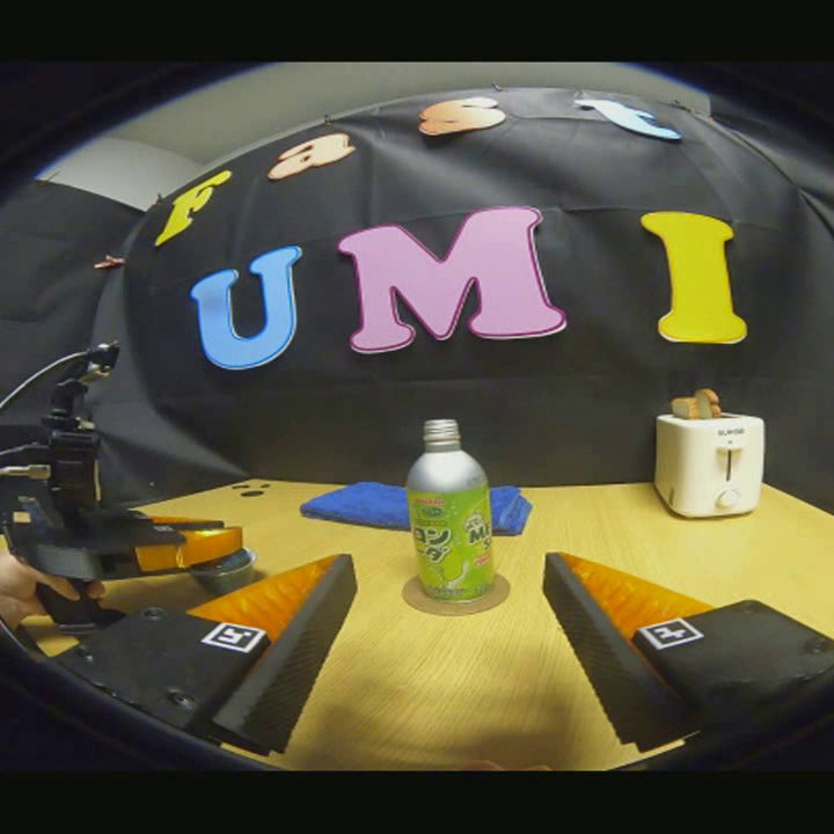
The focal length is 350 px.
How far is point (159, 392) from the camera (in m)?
0.60
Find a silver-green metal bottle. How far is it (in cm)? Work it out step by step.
Pixel: (451, 520)
Edges: (409, 515), (491, 507)
Apparent size = √((491 - 409)² + (515 - 507)²) = 82 px
Actual size ≈ 6.4 cm
Distance from the camera = focal length × actual size / apparent size = 350 × 6.4 / 82 = 27.3 cm
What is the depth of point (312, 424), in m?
0.66
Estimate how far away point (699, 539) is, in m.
0.32
